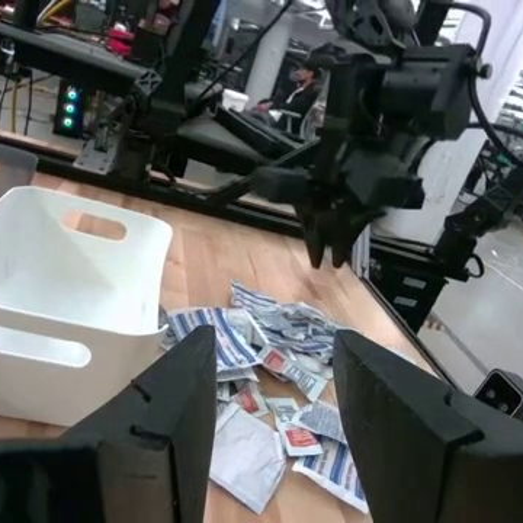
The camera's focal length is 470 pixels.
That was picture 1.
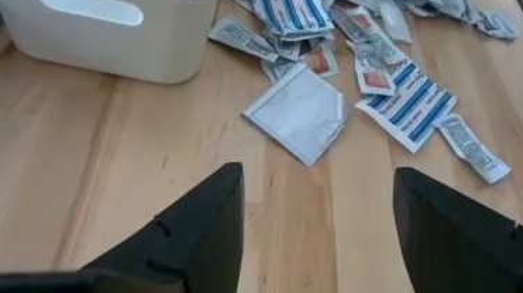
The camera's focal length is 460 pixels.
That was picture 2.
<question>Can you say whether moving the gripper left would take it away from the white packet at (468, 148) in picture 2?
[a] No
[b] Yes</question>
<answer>[b]</answer>
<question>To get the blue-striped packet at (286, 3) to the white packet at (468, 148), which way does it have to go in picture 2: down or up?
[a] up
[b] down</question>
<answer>[b]</answer>
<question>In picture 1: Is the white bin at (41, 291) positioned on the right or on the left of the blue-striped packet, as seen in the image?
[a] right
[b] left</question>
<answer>[b]</answer>
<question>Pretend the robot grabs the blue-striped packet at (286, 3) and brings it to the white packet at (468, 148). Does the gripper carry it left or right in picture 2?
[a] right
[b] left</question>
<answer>[a]</answer>
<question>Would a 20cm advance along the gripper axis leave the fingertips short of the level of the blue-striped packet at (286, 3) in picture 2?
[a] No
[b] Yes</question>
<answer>[b]</answer>
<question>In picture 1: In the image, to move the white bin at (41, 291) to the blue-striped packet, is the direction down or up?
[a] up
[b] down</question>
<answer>[b]</answer>
